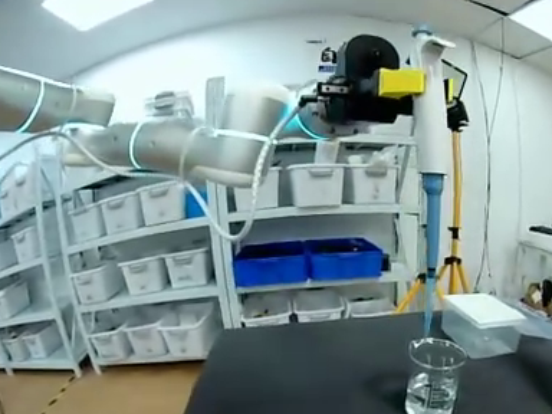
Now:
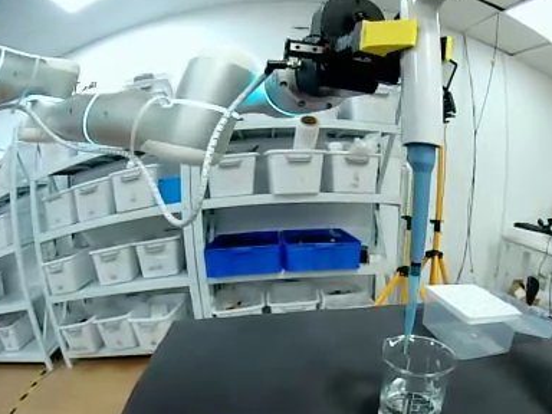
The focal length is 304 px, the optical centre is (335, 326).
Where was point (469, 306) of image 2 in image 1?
[479, 313]
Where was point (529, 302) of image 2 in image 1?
[545, 305]
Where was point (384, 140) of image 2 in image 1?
[401, 151]
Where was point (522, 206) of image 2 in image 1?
[537, 209]
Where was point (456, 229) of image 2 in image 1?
[473, 235]
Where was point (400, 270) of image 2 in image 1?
[420, 277]
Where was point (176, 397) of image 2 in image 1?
[234, 394]
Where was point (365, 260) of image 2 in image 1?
[387, 268]
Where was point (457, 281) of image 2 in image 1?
[476, 285]
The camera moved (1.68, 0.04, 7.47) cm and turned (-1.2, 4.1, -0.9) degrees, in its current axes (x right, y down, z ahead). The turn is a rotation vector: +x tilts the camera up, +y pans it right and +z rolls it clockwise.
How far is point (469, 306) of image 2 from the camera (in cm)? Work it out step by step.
In image 1: (479, 313)
Lens distortion: too large to triangulate
Estimated depth ~ 38.8 cm
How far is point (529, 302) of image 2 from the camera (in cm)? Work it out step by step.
In image 1: (545, 305)
Lens distortion: too large to triangulate
Estimated depth ~ 153.1 cm
